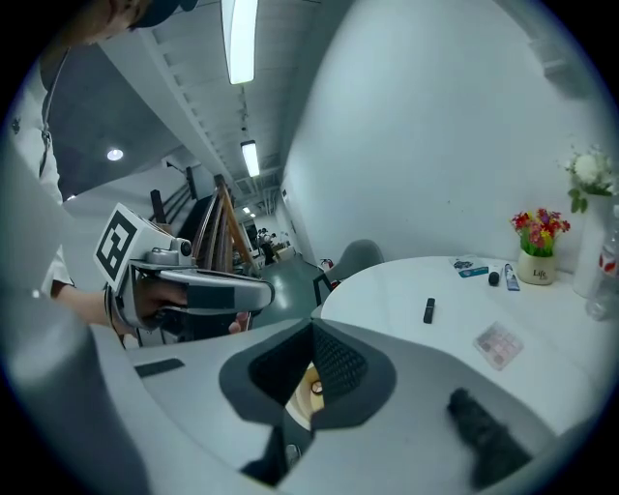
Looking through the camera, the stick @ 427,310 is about 28.8 cm away.
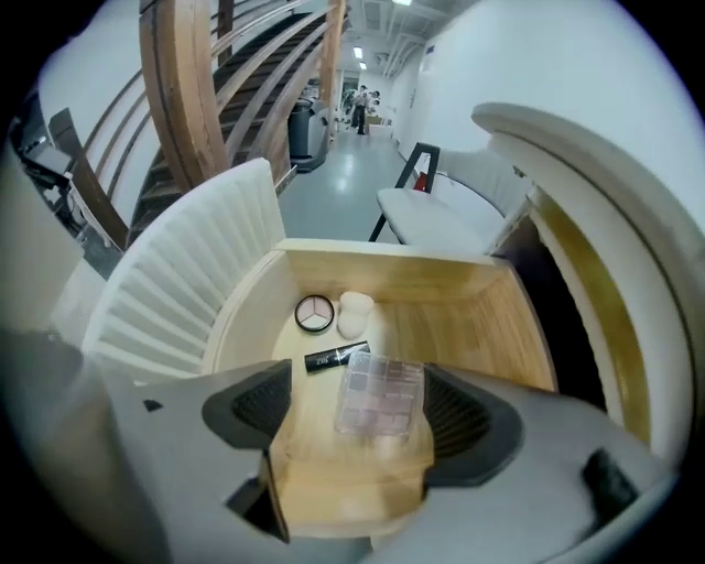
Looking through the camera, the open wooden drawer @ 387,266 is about 16.8 cm away.
